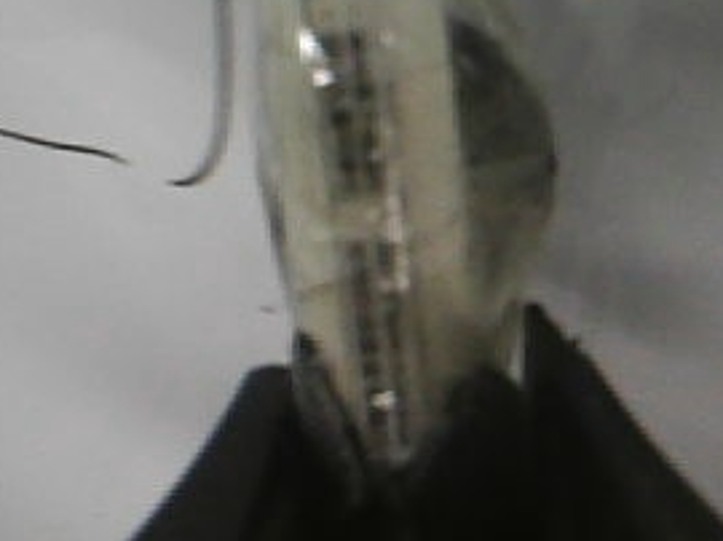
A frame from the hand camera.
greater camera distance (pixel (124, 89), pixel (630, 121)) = Pixel (124, 89).
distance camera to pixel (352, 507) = 9 centimetres.
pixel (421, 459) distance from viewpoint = 10 centimetres.
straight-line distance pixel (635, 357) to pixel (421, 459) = 8 centimetres.
